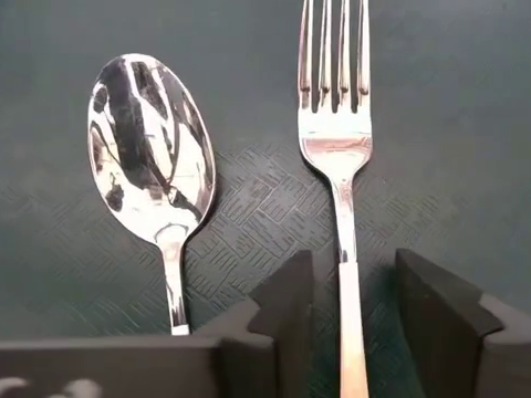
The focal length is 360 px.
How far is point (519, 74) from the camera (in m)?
0.156
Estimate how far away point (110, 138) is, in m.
0.110
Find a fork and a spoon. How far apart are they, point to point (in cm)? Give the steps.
Fork: pixel (334, 127), depth: about 12.6 cm
Spoon: pixel (153, 164), depth: about 11.0 cm
Difference across the image: about 5.8 cm
Depth difference = 12.6 - 11.0 = 1.6 cm
Distance = sqrt(difference across the image^2 + depth difference^2) = sqrt(5.8^2 + 1.6^2) = 6.0 cm
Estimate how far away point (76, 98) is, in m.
0.128
